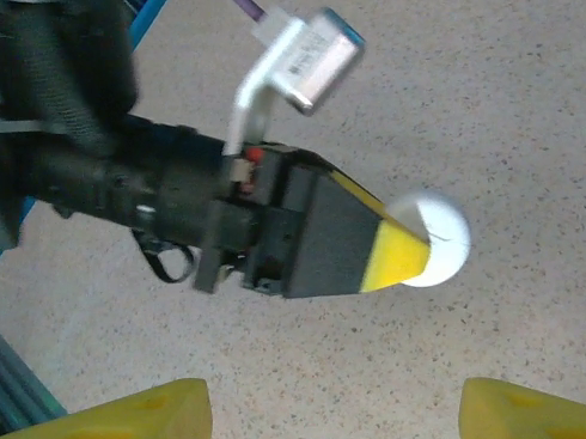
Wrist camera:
- Guess how far the spot at (81, 71) is from the lens.
- Estimated at 189 mm.
- Please tell me the depth of the spot at (535, 345) as seen from the camera.
- The camera is 265 mm from the spot at (535, 345).
- How far away does the spot at (446, 44) sit from the point where this was shot?
- That's 405 mm.
